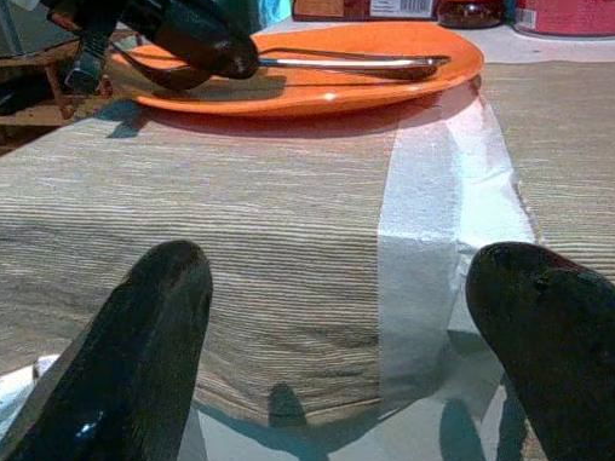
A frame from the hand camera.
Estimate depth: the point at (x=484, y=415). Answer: 19.8 centimetres.
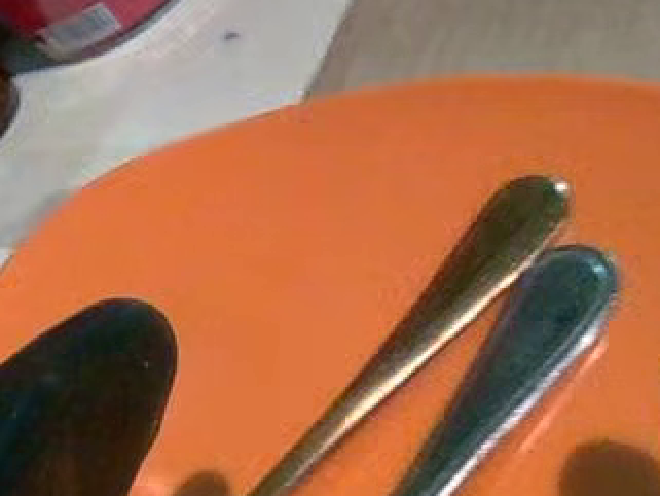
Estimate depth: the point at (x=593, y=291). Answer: 15.4 centimetres.
